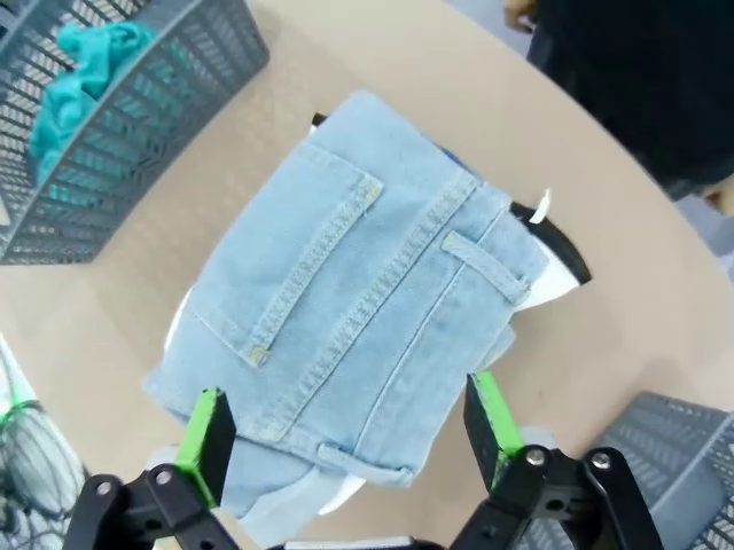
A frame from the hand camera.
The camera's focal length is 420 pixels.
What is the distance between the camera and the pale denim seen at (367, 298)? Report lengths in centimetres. 24 cm.
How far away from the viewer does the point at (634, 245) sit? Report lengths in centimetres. 30 cm.
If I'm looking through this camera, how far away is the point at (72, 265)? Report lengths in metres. 0.36 m.
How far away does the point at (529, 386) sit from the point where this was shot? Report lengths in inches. 12 in.
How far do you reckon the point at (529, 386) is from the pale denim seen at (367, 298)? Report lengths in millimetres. 161 mm.
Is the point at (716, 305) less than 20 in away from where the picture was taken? Yes.
